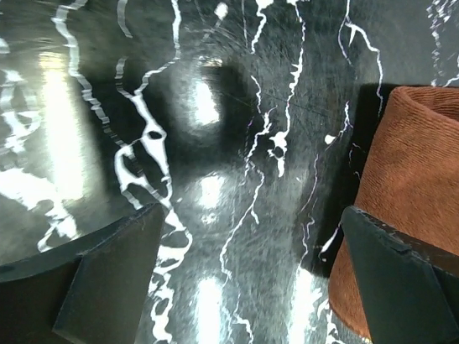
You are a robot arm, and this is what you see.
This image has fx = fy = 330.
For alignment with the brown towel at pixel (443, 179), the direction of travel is right.
